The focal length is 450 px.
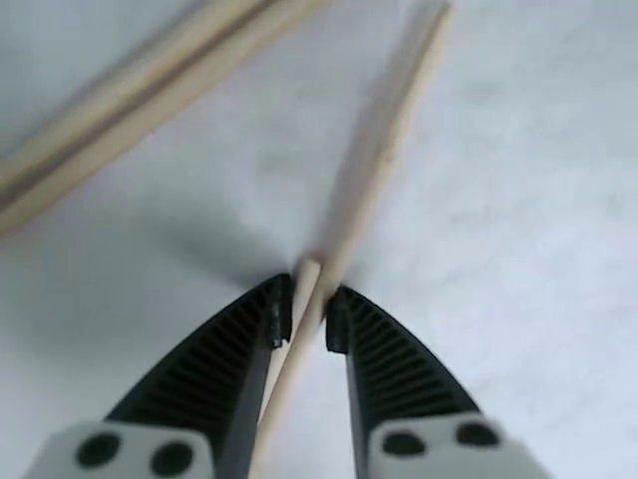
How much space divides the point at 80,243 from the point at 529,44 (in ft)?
0.39

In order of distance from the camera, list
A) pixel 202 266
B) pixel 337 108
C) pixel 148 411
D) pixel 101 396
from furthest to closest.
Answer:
pixel 101 396, pixel 202 266, pixel 337 108, pixel 148 411

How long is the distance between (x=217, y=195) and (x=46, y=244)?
0.05 m

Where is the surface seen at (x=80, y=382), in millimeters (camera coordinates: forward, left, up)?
(146, 75, -48)

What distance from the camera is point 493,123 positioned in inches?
4.10

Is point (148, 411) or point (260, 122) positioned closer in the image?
point (148, 411)

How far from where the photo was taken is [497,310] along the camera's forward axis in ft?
0.42

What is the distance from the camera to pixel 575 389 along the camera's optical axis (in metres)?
0.14

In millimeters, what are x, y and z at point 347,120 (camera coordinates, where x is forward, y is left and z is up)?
(105, -8, 26)

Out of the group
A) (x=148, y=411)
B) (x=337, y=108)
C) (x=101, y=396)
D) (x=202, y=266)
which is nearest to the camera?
(x=148, y=411)

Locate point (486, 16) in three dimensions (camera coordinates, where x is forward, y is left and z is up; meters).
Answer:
(0.094, -0.036, 0.045)

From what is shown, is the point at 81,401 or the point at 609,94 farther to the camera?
the point at 81,401

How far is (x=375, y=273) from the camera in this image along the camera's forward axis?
0.410 feet

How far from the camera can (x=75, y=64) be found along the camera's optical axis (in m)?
0.10

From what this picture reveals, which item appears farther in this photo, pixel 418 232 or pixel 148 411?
pixel 418 232

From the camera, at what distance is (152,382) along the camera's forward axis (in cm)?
9.0

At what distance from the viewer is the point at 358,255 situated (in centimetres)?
12.2

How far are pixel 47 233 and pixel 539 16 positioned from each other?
0.423 ft

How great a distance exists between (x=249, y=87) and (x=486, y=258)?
75 millimetres

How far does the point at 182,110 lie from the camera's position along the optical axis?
0.10 metres

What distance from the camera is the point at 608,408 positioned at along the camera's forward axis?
0.14 meters

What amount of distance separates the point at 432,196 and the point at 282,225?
3.9 cm
